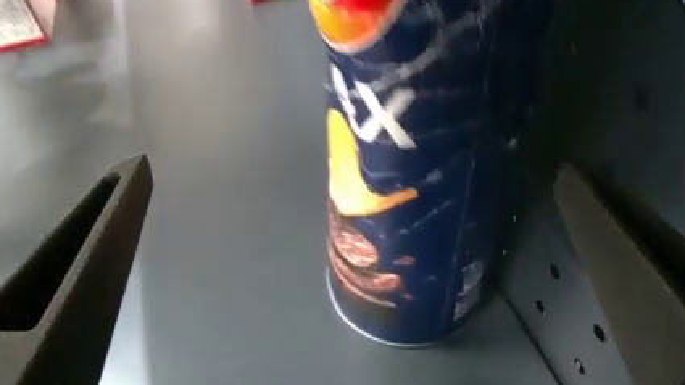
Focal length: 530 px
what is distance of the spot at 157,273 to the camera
232 mm.
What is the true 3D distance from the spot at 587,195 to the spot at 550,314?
104 mm.
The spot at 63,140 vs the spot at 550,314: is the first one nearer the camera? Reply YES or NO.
NO.
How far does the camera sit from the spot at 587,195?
110 mm.
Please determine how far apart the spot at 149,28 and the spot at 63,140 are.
126 mm.
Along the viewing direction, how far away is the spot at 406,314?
191 mm.
